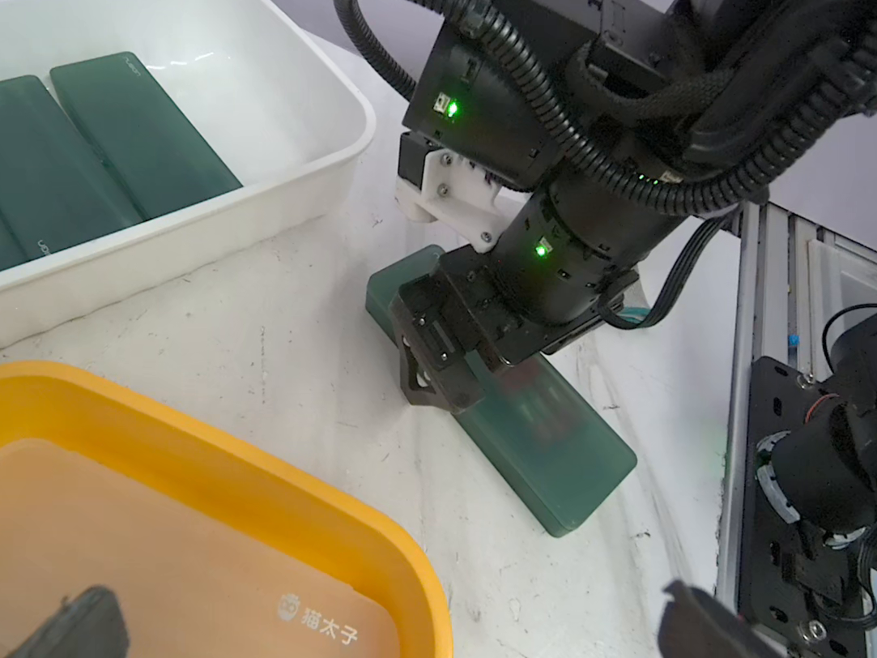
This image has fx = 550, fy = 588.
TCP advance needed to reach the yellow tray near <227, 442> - 13.3 cm
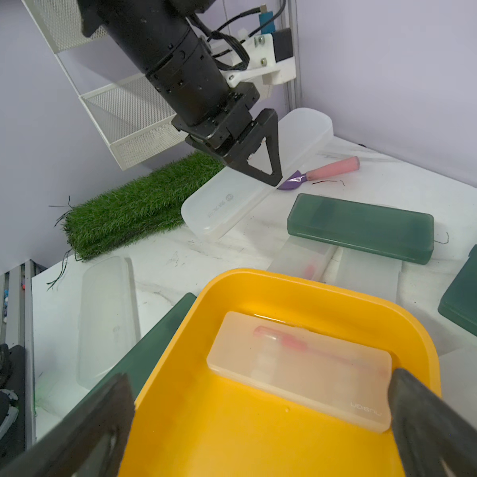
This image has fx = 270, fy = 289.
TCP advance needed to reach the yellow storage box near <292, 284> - 19.1 cm
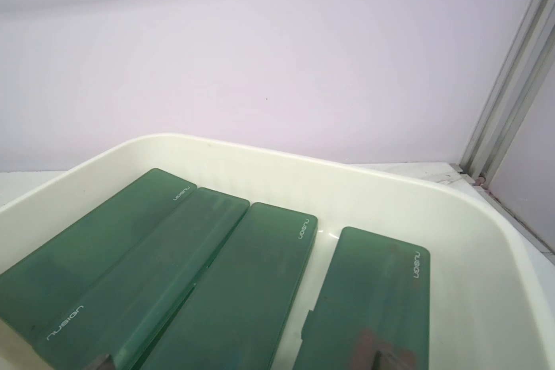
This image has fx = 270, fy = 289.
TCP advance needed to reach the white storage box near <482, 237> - 9.4 cm
